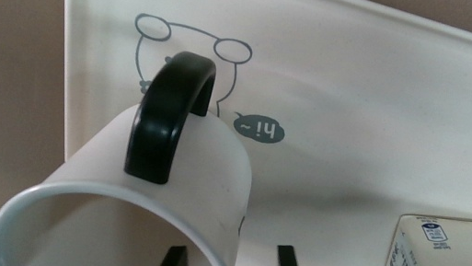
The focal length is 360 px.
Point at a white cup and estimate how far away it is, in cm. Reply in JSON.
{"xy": [89, 233], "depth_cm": 17.9}
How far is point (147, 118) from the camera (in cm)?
11.8
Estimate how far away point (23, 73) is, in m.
0.200
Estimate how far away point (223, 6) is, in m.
0.170
